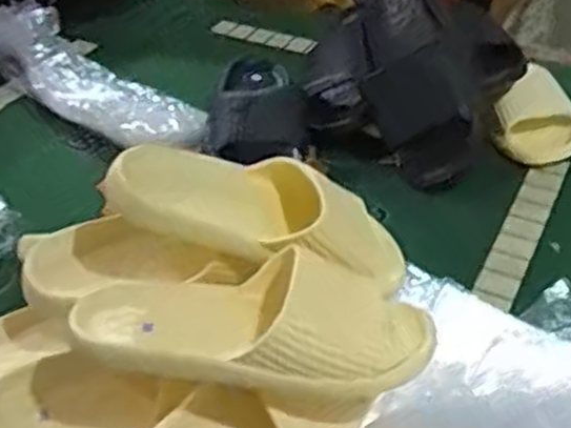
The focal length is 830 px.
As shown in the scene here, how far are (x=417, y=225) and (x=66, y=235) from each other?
37.9 cm

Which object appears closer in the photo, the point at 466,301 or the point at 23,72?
the point at 466,301

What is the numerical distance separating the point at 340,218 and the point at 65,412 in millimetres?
252

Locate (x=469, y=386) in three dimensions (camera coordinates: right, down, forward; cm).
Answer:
(13.7, 12.8, 61.1)

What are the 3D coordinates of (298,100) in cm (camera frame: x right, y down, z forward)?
(1.4, -12.6, 92.0)

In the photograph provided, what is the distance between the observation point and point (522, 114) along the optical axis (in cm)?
89.5

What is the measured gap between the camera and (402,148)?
2.885 ft

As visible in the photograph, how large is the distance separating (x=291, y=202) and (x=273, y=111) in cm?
28.4

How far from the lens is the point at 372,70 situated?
91.1 cm

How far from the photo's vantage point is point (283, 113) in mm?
918

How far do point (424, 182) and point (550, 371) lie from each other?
0.303 m

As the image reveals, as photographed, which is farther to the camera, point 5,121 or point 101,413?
point 5,121

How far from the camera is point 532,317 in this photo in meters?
0.648

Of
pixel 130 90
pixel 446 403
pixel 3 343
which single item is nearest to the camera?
pixel 446 403

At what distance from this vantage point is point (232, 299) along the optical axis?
60.0cm

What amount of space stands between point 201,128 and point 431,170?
25.8 centimetres

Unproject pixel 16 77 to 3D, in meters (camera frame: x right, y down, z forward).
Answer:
(-0.326, -0.166, 1.011)

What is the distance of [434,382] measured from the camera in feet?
2.012

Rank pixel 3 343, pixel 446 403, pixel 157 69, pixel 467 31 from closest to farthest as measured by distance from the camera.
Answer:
pixel 446 403 → pixel 3 343 → pixel 467 31 → pixel 157 69

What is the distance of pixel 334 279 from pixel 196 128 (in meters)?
0.398

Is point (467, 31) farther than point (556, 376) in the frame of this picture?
Yes

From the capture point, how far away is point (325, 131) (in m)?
0.901

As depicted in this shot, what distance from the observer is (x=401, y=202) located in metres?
0.879
